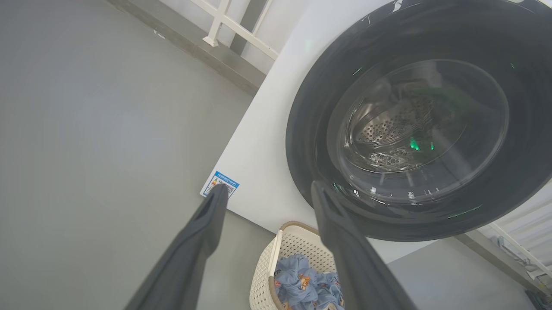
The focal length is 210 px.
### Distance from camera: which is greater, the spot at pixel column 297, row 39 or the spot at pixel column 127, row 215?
The spot at pixel column 127, row 215

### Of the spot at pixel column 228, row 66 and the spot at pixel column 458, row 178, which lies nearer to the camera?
The spot at pixel column 458, row 178

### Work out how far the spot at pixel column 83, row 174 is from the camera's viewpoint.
450 mm

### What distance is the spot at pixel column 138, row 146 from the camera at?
576 mm

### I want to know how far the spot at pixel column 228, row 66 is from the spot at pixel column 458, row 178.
852 mm

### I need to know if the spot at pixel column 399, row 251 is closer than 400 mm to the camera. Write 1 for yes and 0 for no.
0

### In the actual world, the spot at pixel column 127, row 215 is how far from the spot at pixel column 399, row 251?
689 mm

